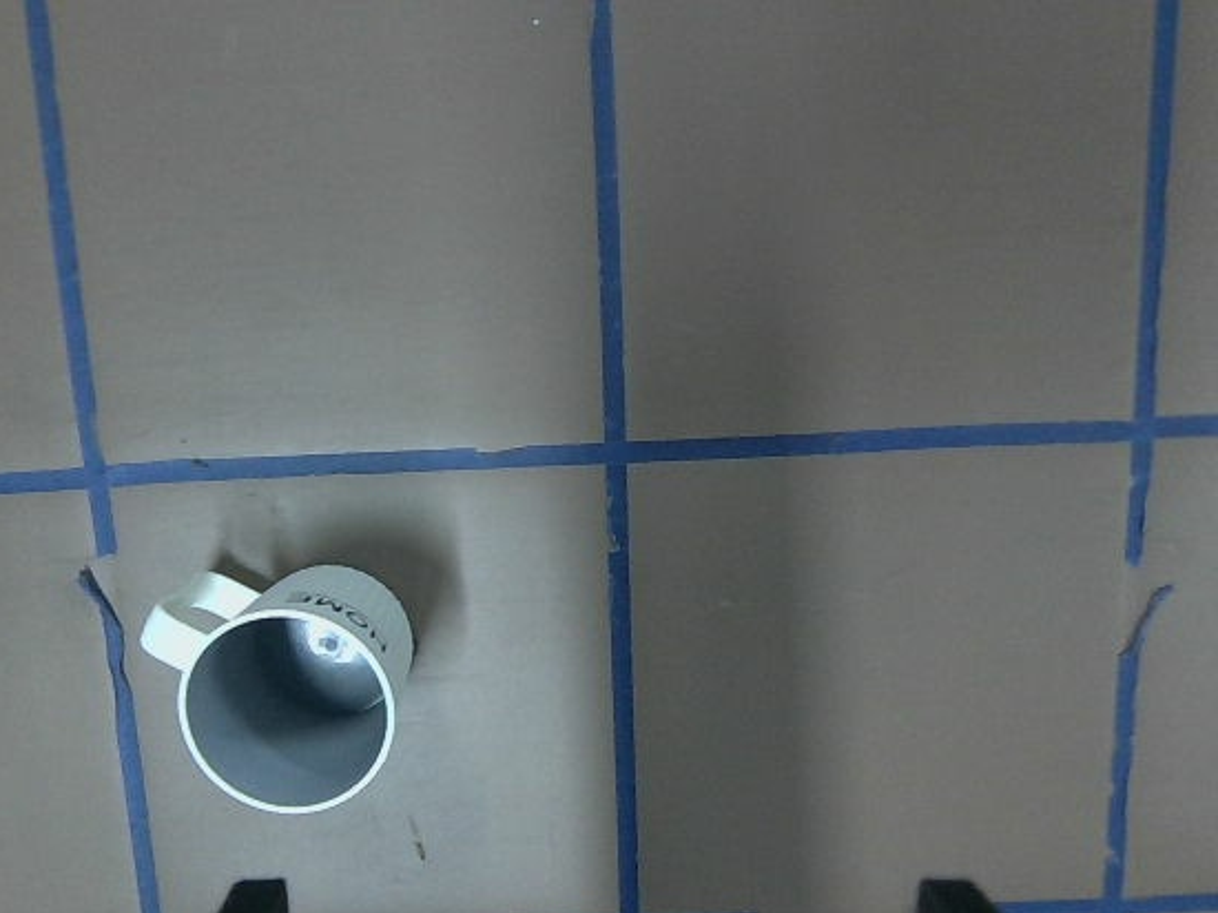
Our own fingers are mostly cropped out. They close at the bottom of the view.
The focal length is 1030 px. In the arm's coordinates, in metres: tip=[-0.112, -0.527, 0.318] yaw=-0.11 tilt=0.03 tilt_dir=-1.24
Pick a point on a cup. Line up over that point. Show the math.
Cup: pixel (295, 670)
Where the gripper would land: (538, 563)
Error right in the image ≈ -0.117 m
Error up in the image ≈ -0.050 m
Image right, in the arm's axes = (cos(yaw), sin(yaw)) = (cos(-0.11), sin(-0.11)) = (0.994, -0.110)
Image up, in the arm's axes = (-sin(yaw), cos(yaw)) = (0.110, 0.994)
Move = error right * image right + error up * image up = -0.117 * (0.994, -0.110) + (-0.050) * (0.110, 0.994) = (-0.122, -0.037) m
Goal = tip + move = (-0.112, -0.527) + (-0.122, -0.037) = (-0.234, -0.564) m
Distance to move = sqrt((-0.122)^2 + (-0.037)^2) = 0.127 m
Lined up to begin with (within 0.02 m)? 0.127 >= 0.02, so no
